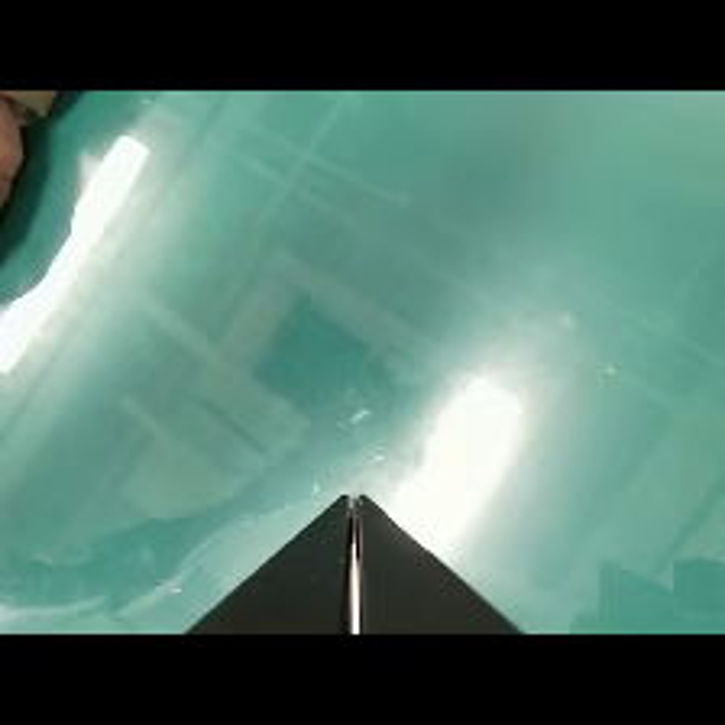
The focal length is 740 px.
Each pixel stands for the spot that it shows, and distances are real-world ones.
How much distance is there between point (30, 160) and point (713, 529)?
1.718ft

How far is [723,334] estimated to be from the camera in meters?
0.349

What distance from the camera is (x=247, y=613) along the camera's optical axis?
0.361ft

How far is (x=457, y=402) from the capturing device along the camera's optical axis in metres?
0.395

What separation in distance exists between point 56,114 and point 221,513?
0.346m

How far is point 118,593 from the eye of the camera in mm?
458

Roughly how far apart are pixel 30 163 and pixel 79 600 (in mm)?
333

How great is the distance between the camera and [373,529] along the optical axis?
0.473 ft

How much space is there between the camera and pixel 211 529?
0.441m

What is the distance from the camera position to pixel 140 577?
0.454 m

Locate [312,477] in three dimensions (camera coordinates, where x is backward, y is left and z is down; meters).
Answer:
(-0.421, 0.001, 0.042)

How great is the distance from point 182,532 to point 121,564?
0.049 m

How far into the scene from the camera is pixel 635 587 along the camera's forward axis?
34.3 cm

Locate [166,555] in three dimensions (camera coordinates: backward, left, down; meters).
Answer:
(-0.450, 0.090, 0.093)

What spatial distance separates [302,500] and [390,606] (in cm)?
31.0

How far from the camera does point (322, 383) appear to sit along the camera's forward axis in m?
0.431

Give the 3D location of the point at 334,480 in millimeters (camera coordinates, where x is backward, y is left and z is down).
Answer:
(-415, -11, 44)

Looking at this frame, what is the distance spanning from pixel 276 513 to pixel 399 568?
305mm
